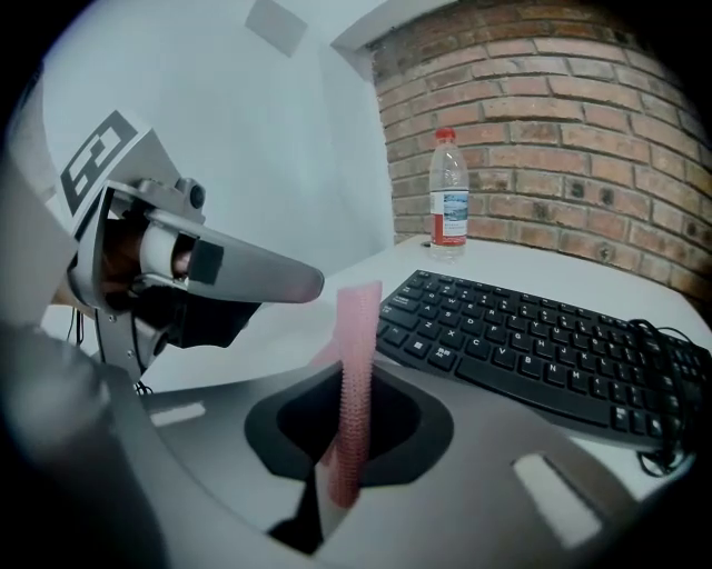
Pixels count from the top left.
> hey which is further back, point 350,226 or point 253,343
point 350,226
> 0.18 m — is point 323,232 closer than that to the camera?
no
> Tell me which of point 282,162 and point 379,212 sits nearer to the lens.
point 282,162
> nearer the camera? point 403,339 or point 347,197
point 403,339
